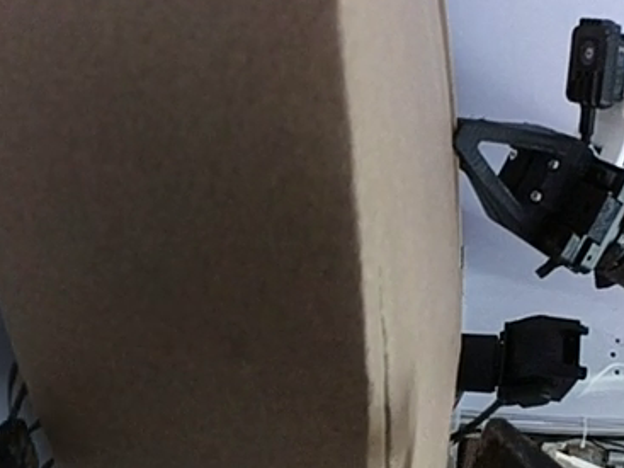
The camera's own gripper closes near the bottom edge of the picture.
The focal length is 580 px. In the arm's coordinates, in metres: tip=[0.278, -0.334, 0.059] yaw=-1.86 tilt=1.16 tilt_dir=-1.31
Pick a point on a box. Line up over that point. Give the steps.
Box: pixel (192, 7)
Where the gripper would land: (22, 392)
Offset right in the image ≈ -0.035 m (measured parallel to the ground, though from here the point appears right of the landing spot)
Offset up in the image ≈ 0.067 m
Image right, in the arm's axes = (cos(yaw), sin(yaw)) = (cos(-1.86), sin(-1.86)) = (-0.285, -0.958)
Image up, in the arm's axes = (-sin(yaw), cos(yaw)) = (0.958, -0.285)
Move = offset right * image right + offset up * image up = -0.035 * (-0.285, -0.958) + 0.067 * (0.958, -0.285) = (0.074, 0.014) m
Target = tip + move = (0.278, -0.334) + (0.074, 0.014) = (0.352, -0.320) m
Length of the move = sqrt(0.074^2 + 0.014^2) = 0.075 m
Lined up already (within 0.02 m)? 0.075 >= 0.02, so no
